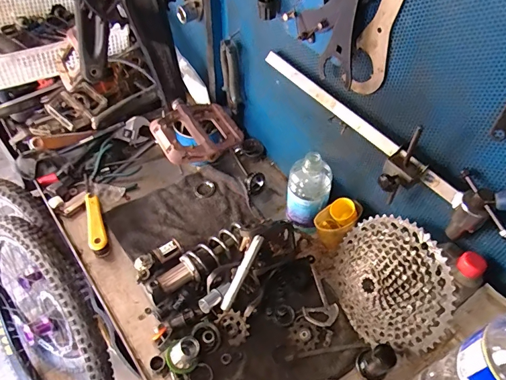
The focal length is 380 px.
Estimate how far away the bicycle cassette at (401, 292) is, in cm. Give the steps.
Edges: (397, 216), (397, 350)
Physical span ≈ 19.5 cm
Apparent span = 350 − 216 = 134 px
Distance from the camera = focal length × physical span ÷ apparent span = 380 × 19.5 ÷ 134 = 55.3 cm
